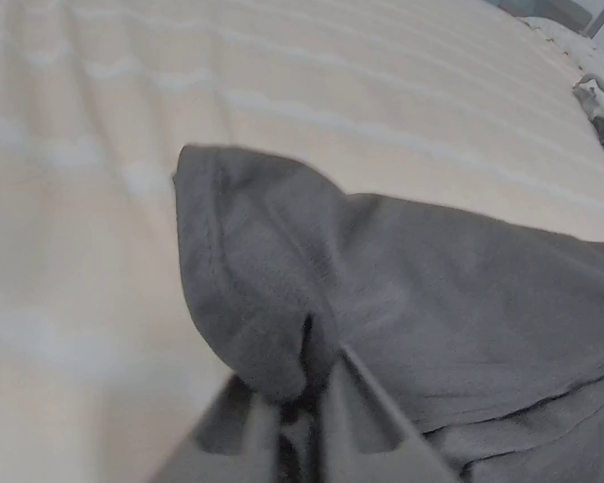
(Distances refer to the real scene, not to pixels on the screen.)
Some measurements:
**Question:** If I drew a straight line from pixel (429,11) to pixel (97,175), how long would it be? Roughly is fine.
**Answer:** Around 0.57 m.

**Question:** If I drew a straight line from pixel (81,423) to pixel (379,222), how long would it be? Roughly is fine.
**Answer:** Around 0.14 m.

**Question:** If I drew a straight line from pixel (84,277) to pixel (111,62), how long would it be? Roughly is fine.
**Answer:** Around 0.14 m.

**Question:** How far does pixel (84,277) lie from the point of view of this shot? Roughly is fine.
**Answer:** Around 0.09 m.

